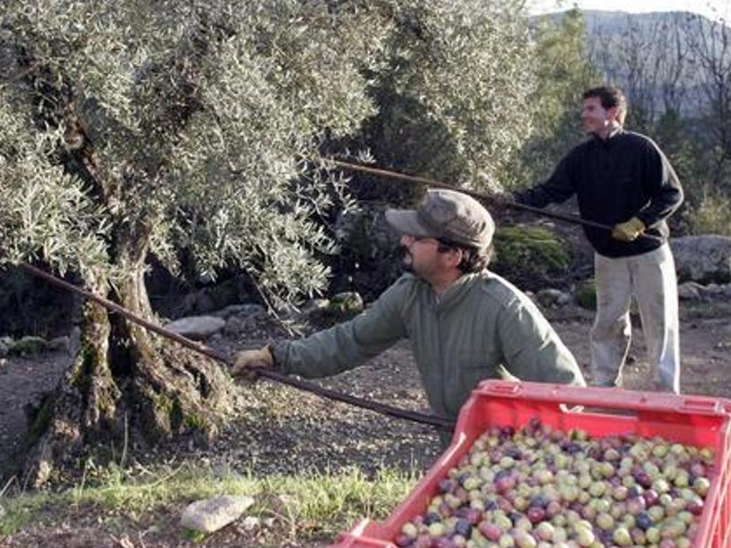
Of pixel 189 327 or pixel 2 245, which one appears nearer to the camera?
pixel 2 245

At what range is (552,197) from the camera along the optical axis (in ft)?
22.2

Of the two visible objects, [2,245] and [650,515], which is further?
[2,245]

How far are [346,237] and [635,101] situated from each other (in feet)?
44.3

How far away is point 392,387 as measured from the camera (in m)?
8.57

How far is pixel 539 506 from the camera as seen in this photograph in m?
2.67

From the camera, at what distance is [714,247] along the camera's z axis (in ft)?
42.5

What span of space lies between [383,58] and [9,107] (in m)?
3.17

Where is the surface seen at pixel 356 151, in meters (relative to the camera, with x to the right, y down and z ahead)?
(-0.10, -1.46, 12.62)

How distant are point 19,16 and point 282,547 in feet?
8.66

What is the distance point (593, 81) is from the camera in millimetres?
20218

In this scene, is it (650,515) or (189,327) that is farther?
(189,327)

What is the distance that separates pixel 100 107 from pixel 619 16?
102 feet

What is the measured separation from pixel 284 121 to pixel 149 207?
102 centimetres

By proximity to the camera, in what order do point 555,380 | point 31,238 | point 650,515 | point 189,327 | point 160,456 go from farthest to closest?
1. point 189,327
2. point 160,456
3. point 31,238
4. point 555,380
5. point 650,515

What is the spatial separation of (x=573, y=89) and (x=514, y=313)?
16.7 metres

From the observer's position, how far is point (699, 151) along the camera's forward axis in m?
19.4

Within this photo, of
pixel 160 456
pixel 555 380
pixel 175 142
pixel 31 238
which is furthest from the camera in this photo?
pixel 160 456

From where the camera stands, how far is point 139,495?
15.1 feet

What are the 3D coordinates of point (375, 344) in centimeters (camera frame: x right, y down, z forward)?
(4, 26, 392)

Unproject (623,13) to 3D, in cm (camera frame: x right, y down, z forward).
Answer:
(806, -815, 3344)

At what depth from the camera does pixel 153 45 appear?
545cm

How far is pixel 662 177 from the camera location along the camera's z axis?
6286 millimetres
